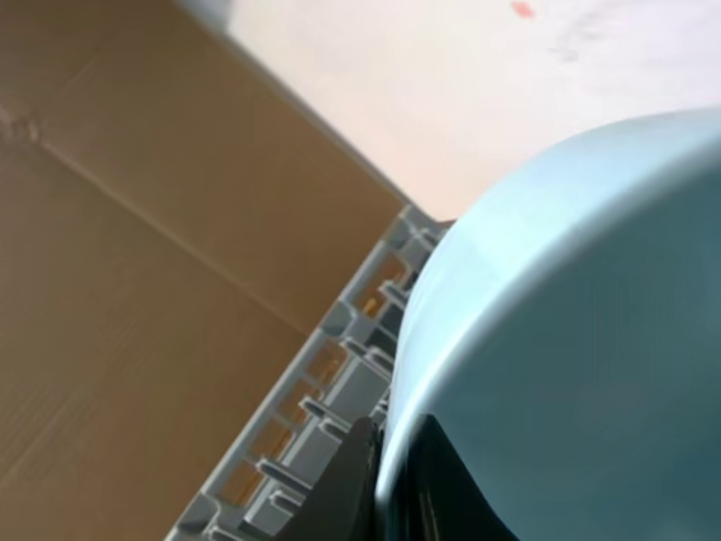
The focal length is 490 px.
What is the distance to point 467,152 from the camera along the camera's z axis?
0.457 m

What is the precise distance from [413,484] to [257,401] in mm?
545

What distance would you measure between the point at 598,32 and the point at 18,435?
612 mm

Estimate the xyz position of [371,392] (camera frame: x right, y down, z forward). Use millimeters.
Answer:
(10, 105, 420)

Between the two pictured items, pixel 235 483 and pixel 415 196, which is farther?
pixel 415 196

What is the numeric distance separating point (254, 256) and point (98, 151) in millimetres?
191

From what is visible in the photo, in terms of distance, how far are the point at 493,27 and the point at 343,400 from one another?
305 millimetres

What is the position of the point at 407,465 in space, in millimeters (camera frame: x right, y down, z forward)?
(7, 30, 74)

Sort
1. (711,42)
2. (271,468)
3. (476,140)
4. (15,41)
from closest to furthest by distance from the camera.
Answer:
(711,42) < (271,468) < (476,140) < (15,41)

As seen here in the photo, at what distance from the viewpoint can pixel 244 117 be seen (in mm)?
565

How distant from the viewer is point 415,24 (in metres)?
0.367

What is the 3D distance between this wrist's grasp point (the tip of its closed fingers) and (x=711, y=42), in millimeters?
265

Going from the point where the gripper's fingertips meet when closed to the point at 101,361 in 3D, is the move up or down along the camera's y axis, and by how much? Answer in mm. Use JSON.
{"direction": "down", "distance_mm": 62}

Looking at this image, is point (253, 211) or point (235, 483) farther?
point (253, 211)

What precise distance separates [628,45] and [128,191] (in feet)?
1.563

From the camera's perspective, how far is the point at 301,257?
596 millimetres

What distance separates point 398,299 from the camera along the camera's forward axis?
0.429 metres

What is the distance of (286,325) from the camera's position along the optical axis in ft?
1.949

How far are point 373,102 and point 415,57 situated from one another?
0.103m

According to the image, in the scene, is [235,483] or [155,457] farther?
[155,457]

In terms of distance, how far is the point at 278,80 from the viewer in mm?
577

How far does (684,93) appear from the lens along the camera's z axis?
263mm

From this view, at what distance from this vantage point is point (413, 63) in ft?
1.330

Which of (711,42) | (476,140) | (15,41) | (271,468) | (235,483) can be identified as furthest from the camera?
(15,41)

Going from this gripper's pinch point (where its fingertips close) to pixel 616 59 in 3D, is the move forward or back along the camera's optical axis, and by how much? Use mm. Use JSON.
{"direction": "forward", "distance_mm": 180}

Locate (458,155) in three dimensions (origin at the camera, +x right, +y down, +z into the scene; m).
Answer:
(0.096, -0.112, 0.472)

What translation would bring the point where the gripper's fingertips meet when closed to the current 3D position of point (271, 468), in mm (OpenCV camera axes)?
(-69, 108, 258)
